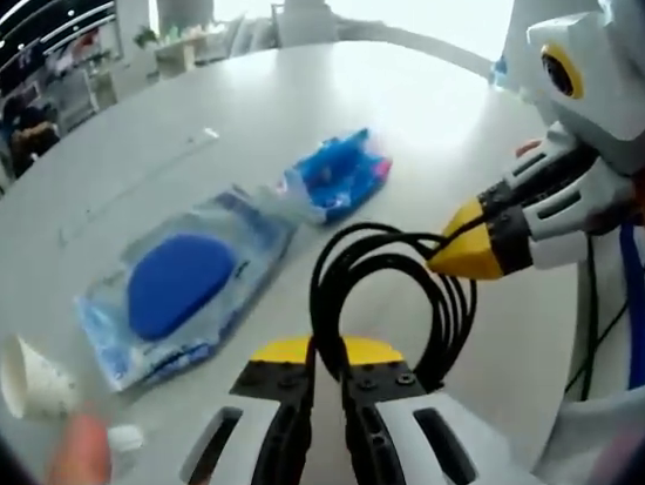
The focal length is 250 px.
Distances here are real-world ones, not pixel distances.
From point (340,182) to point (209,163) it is 179 mm.
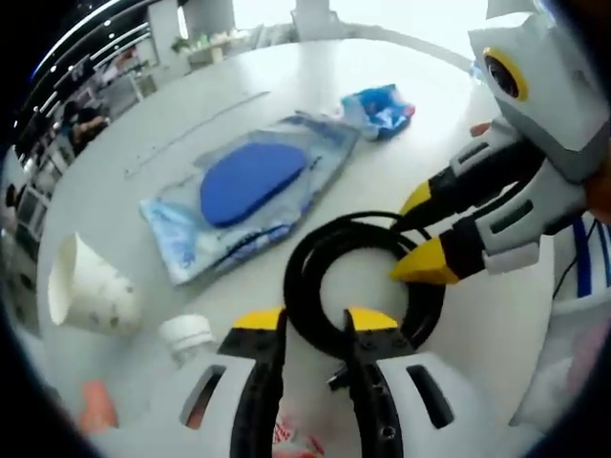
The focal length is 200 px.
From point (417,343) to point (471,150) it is 135 mm.
